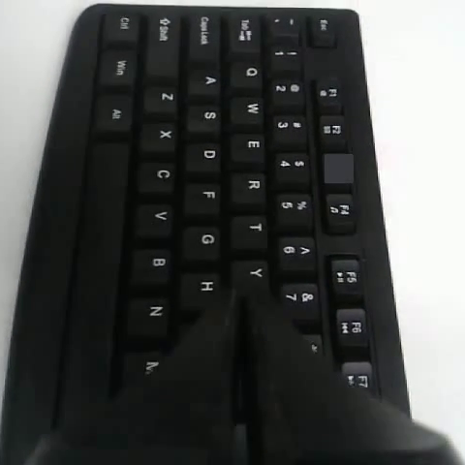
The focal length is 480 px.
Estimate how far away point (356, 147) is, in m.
0.21
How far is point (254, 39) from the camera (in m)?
0.22
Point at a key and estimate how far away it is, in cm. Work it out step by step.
Position in the image: (151, 266)
Edges: (132, 269), (170, 269)
Apparent size = 170 - 132 = 38 px
Actual size ≈ 1.4 cm
Distance = focal length · actual size / apparent size = 480 · 1.4 / 38 = 17.7 cm
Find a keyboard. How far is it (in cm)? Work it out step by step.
Position in the image: (209, 162)
Edges: (27, 238), (379, 192)
Apparent size = √((379 - 27)² + (238 - 192)²) = 355 px
Actual size ≈ 14.5 cm
Distance = focal length · actual size / apparent size = 480 · 14.5 / 355 = 19.6 cm
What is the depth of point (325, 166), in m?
0.20
